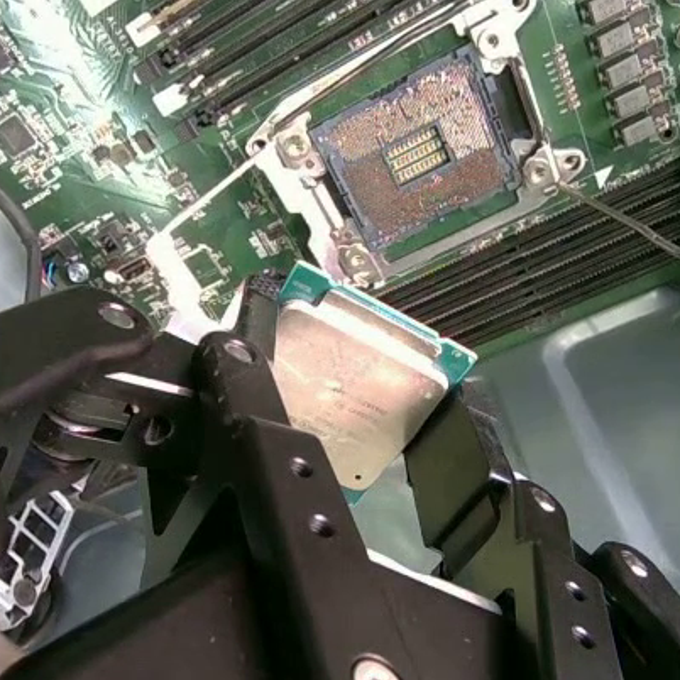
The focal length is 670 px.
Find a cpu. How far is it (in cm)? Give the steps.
Pixel: (356, 398)
Edge pixels: (278, 309), (419, 428)
Span in the image = sqrt((419 - 278)**2 + (428 - 309)**2) = 185 px
Physical span ~ 4.2 cm
Depth = focal length * physical span / span in the image = 670 * 4.2 / 185 = 15.2 cm
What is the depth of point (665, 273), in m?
0.26
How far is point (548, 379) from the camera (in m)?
0.26
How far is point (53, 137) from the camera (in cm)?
23.3
